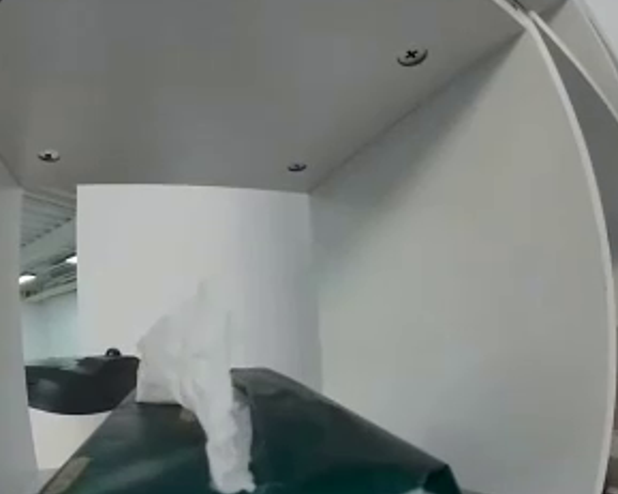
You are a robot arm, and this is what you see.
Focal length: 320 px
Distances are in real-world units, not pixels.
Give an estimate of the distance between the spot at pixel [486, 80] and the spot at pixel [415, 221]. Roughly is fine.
9 cm

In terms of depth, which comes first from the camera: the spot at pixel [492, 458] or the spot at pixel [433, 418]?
The spot at pixel [492, 458]

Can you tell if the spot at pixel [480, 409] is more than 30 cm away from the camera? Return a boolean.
False

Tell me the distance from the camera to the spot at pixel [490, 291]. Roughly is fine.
16 cm

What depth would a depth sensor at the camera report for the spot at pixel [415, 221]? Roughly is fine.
21 cm

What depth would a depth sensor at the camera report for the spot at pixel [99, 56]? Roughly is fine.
13 cm

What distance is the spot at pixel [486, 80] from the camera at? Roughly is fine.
16 cm

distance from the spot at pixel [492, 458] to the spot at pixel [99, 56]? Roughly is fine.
27 cm

